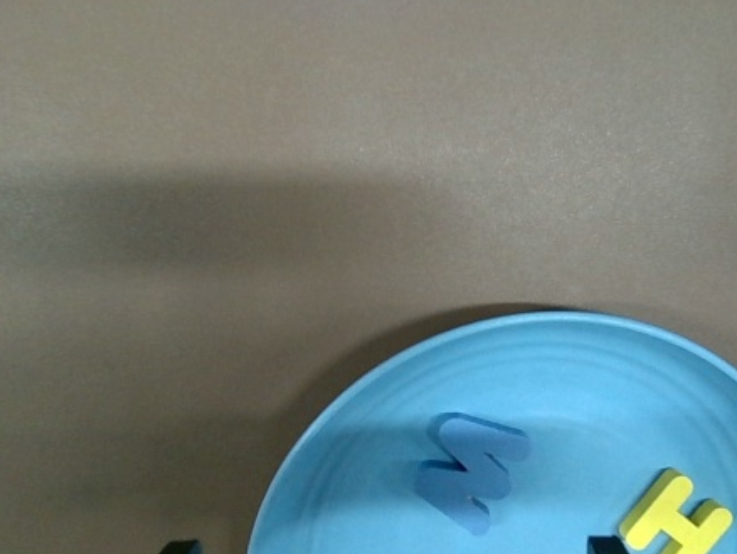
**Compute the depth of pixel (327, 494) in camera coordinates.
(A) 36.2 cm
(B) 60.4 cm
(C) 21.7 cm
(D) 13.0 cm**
C

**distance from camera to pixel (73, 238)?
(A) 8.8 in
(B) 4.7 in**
A

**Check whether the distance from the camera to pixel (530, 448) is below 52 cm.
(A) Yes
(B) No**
A

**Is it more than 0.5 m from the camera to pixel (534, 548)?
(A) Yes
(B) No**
B

